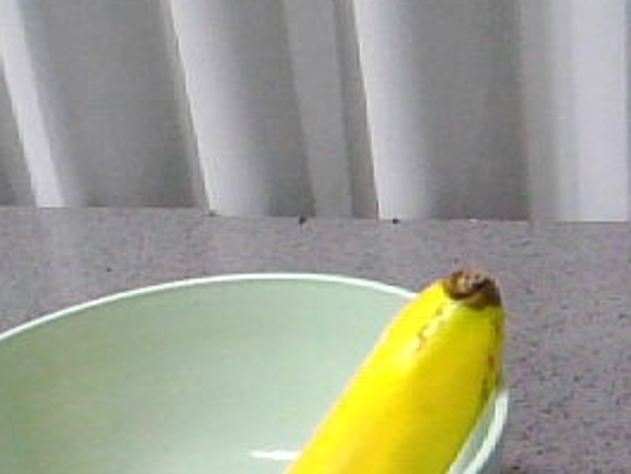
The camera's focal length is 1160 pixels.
(1) Check whether the distance from the camera to the spot at pixel (86, 10) exceeds 0.6 m.
Solution: Yes
(2) How far away from the viewer does the spot at pixel (348, 222) sit? Answer in a sentence.
Solution: The image puts the spot at pixel (348, 222) at a depth of 0.753 m.
(3) Give the depth of the spot at pixel (472, 401) relative to the camera. Answer in a sentence.
Solution: The camera sees the spot at pixel (472, 401) at a depth of 0.331 m.
(4) Can you tell me whether the spot at pixel (601, 165) or the spot at pixel (179, 141) is closer to the camera? Answer in a sentence.
Solution: Of the spot at pixel (179, 141) and the spot at pixel (601, 165), the one nearer the lens is the spot at pixel (601, 165).
(5) What's nearer the camera in this picture, the spot at pixel (479, 334) or the spot at pixel (34, 360)? Answer in a sentence.
Solution: Weighing the spot at pixel (479, 334) against the spot at pixel (34, 360) for camera distance, the nearer is the spot at pixel (479, 334).
(6) what's the real distance the spot at pixel (348, 222) to the spot at pixel (472, 401)
Answer in a sentence.
Solution: Measured point to point, the spot at pixel (348, 222) and the spot at pixel (472, 401) are 0.427 m apart.
